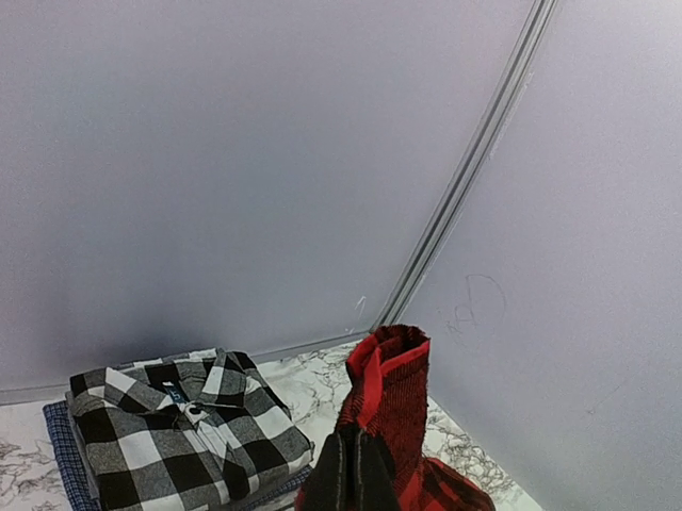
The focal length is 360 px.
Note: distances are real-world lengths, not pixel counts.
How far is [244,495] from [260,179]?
35.4 cm

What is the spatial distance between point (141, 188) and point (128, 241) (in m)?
0.063

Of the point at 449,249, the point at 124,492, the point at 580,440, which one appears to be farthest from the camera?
the point at 449,249

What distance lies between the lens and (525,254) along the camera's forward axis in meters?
0.588

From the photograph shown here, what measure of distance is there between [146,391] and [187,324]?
5.67 inches

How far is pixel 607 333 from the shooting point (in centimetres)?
47.8

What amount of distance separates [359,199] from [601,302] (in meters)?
0.434

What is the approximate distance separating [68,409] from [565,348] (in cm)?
73.5

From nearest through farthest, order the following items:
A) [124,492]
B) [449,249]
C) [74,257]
[124,492] → [74,257] → [449,249]

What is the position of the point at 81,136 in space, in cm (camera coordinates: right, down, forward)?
(-24.7, -11.6, 25.6)

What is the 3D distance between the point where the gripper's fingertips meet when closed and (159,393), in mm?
332

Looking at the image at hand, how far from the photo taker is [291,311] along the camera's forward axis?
59.3 cm

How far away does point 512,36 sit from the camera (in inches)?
20.57

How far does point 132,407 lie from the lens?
0.308 meters

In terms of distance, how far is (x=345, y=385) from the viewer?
608 millimetres

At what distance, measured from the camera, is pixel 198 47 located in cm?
28.0

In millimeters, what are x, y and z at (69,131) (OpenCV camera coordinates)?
(-254, -120, 246)

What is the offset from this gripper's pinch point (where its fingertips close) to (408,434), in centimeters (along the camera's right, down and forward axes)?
(2.2, 1.1, 2.8)

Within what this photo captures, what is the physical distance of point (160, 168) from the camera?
328 millimetres

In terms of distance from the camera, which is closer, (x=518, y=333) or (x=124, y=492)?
(x=124, y=492)

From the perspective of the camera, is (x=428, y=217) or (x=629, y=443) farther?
(x=428, y=217)

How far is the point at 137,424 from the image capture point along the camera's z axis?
0.954ft

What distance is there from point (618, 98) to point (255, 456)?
73.7 cm

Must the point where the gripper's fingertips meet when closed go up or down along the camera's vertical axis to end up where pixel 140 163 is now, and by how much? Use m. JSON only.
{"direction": "up", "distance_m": 0.153}

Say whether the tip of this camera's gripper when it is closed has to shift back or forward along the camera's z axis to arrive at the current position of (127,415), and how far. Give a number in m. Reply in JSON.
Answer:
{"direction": "forward", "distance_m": 0.199}

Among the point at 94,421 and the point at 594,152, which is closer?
the point at 94,421

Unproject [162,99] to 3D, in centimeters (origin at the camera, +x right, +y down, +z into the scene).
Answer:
(-17.7, -15.6, 28.9)
